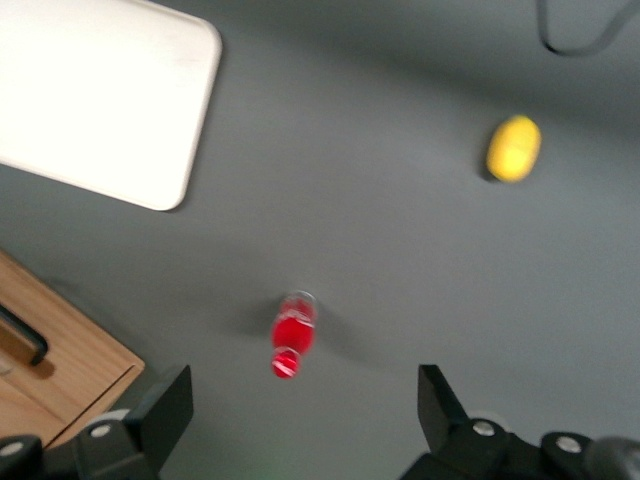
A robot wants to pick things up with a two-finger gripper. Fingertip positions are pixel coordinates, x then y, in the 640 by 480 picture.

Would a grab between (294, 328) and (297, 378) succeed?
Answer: Yes

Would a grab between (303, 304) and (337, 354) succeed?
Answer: No

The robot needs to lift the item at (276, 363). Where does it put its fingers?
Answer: [[265, 334], [302, 375]]

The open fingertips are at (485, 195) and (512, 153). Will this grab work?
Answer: No

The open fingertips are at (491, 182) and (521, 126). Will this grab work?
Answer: No

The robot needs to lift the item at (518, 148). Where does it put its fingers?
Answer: [[488, 131], [524, 177]]

